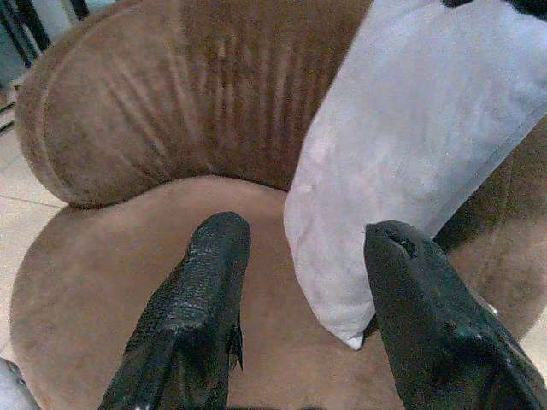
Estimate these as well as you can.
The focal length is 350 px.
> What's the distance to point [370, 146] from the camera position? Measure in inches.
roughly 13.8 in
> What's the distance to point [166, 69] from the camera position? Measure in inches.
roughly 24.1 in
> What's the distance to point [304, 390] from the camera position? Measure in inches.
roughly 16.8 in
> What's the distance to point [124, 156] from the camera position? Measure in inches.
roughly 25.1 in
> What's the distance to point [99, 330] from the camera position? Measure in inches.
roughly 19.1 in
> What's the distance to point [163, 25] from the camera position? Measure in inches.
roughly 23.5 in
